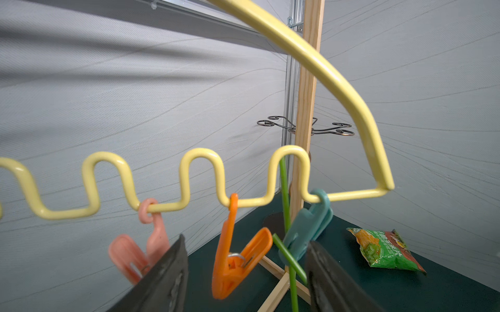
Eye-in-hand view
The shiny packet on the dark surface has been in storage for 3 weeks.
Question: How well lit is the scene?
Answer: It is fairly dim but lit well enough to see the objects clearly.

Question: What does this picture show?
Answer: A gripper's dark fingers are near a pale yellow wavy hanger with colourful clips on it, with a wooden stand and a shiny snack-like packet on a dark green surface behind.

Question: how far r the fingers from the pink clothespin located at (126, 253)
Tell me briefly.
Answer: My estimate: 2.4 inches.

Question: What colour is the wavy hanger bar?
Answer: Pale yellow

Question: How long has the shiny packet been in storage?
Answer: 3 weeks

